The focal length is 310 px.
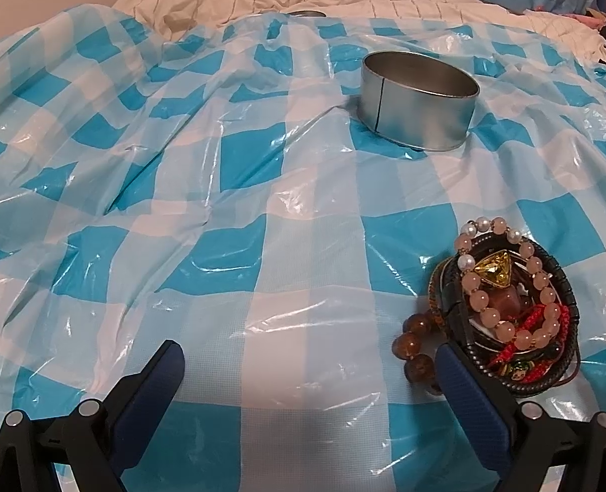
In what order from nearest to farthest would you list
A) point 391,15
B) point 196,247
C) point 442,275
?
point 442,275 → point 196,247 → point 391,15

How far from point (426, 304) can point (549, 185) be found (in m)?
0.147

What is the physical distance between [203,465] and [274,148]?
0.212 meters

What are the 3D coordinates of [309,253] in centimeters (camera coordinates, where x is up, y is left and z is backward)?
(-0.4, -0.3, -16.3)

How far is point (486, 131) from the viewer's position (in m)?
0.217

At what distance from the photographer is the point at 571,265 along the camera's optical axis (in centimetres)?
13.3

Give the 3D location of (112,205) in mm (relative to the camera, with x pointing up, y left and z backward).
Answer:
(37, 167, -232)

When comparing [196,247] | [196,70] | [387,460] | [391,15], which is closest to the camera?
[387,460]

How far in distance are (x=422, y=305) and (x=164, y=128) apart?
0.253m

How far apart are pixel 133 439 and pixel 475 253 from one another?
151 millimetres

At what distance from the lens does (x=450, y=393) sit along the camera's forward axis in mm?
88

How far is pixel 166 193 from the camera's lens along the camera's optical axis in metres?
0.226

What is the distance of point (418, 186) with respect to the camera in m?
0.189

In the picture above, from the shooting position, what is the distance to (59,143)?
0.742 feet

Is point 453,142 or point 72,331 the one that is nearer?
point 72,331

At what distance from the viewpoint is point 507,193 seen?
0.174m

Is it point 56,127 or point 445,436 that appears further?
point 56,127

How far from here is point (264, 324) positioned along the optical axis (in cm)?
13.0

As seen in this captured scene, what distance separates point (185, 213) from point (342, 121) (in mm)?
143

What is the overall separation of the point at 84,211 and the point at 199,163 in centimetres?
10.7

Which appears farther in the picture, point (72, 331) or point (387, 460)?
point (72, 331)

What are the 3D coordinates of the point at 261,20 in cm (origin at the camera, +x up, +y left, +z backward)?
(37.2, 6.8, -40.8)

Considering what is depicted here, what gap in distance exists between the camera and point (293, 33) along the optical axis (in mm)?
359
